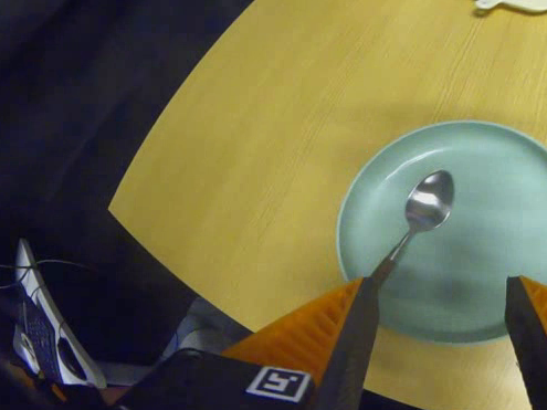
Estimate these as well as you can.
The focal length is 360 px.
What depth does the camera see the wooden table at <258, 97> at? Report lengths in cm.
Approx. 46.3 centimeters.
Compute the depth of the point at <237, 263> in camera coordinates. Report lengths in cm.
Approx. 38.2 centimeters.
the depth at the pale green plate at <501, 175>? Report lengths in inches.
Approx. 10.0 inches.
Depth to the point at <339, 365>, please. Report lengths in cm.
Approx. 9.5 centimeters.
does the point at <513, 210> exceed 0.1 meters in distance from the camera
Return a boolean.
True
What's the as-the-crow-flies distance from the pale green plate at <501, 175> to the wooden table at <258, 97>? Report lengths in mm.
Approx. 325 millimeters.
